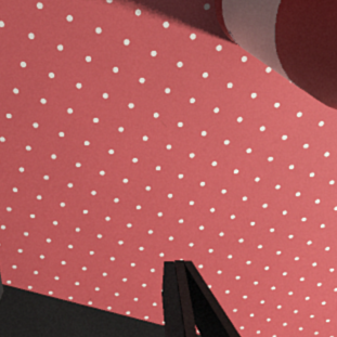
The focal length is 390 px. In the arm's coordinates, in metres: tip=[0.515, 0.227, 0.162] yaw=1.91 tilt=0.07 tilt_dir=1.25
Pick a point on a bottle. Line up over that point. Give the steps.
Bottle: at (322, 29)
Spot straight below the gripper: (98, 86)
Error right in the picture ≈ 0.060 m
Error up in the picture ≈ 0.044 m
Picture right, in the arm's axes = (cos(yaw), sin(yaw)) = (cos(1.91), sin(1.91)) = (-0.333, 0.943)
Picture up, in the arm's axes = (-sin(yaw), cos(yaw)) = (-0.943, -0.333)
Move = error right * picture right + error up * picture up = 0.060 * (-0.333, 0.943) + 0.044 * (-0.943, -0.333) = (-0.061, 0.042) m
Goal = tip + move = (0.515, 0.227) + (-0.061, 0.042) = (0.454, 0.269) m
Distance to move = sqrt((-0.061)^2 + 0.042^2) = 0.074 m
Already lined up (within 0.02 m)? 0.074 >= 0.02, so no
